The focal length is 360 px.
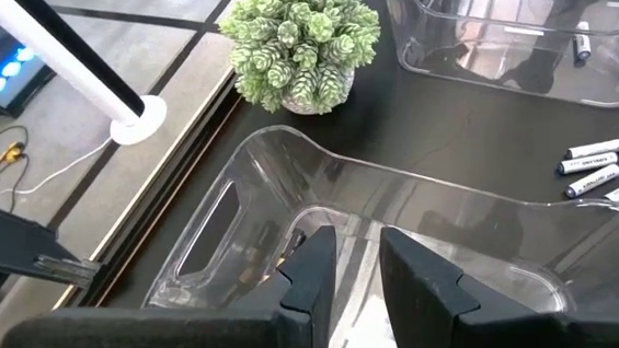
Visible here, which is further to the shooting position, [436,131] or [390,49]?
[390,49]

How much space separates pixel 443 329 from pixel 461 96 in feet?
1.108

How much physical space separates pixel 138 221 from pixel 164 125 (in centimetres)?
151.6

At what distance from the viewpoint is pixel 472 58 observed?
14.37 inches

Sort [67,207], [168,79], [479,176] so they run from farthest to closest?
[168,79], [67,207], [479,176]

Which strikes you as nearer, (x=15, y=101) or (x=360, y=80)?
(x=360, y=80)

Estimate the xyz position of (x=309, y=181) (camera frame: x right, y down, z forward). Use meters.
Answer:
(0.000, 0.006, 0.283)

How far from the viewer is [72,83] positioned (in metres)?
1.541

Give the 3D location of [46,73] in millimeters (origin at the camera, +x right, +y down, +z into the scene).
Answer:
(-1643, -626, 2293)

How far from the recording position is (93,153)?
1.803 m

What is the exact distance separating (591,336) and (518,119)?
1.117 feet

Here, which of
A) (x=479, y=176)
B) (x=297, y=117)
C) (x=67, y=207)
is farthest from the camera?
(x=67, y=207)

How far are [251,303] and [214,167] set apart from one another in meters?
0.349

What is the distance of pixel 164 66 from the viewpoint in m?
2.028

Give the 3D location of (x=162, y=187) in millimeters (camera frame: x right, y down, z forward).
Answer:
(-156, 15, 384)

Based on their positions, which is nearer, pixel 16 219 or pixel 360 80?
pixel 360 80

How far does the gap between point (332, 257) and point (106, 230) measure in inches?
66.27

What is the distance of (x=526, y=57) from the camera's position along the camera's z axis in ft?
1.131

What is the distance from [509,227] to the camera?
0.214 metres

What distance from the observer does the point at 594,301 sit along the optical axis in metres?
0.196

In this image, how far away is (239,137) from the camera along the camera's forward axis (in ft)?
1.342

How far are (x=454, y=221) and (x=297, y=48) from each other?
179 millimetres

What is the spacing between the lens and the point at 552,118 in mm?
312
